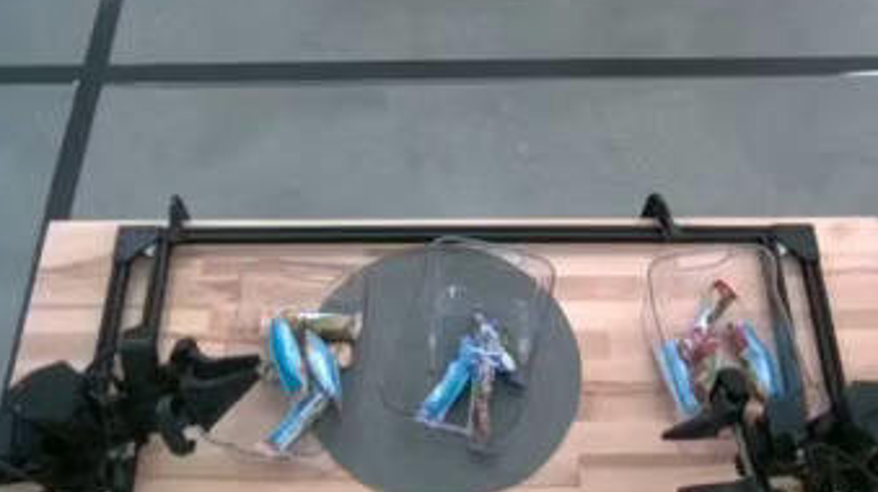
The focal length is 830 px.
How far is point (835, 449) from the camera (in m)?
0.841
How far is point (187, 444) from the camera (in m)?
0.799
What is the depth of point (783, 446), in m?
0.810
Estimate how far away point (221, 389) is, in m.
0.851
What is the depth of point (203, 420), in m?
0.836
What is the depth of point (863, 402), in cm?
78.1
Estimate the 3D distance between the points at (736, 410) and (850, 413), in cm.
11.7
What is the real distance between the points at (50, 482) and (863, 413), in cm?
84.1
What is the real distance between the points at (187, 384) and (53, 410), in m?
0.124
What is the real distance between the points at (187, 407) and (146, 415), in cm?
5.3
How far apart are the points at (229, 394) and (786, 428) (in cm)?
55.6
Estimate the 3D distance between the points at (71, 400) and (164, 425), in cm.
9.0
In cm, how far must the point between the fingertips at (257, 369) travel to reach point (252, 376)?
2.4
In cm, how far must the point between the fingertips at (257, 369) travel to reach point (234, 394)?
4.1
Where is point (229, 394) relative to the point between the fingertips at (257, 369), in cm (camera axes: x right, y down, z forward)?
-2.3, 2.6, -2.9
